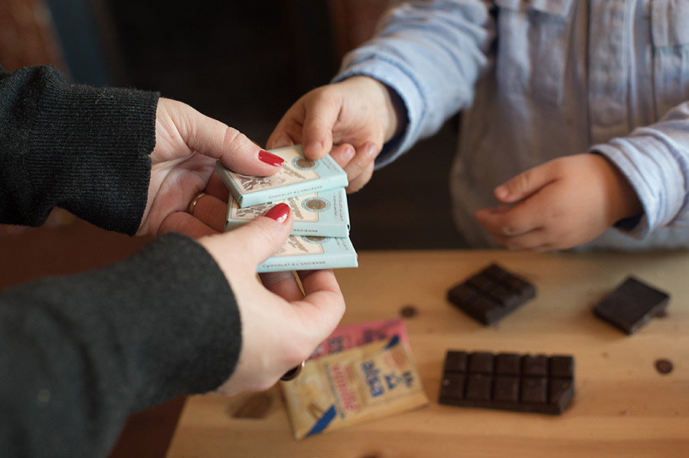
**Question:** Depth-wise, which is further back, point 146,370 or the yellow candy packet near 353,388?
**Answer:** the yellow candy packet near 353,388

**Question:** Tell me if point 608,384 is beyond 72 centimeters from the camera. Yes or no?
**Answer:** no

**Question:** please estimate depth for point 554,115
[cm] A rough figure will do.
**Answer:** 68 centimeters

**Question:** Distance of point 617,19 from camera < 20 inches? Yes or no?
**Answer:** no

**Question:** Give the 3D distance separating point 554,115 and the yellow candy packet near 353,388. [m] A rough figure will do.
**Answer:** 0.30 meters

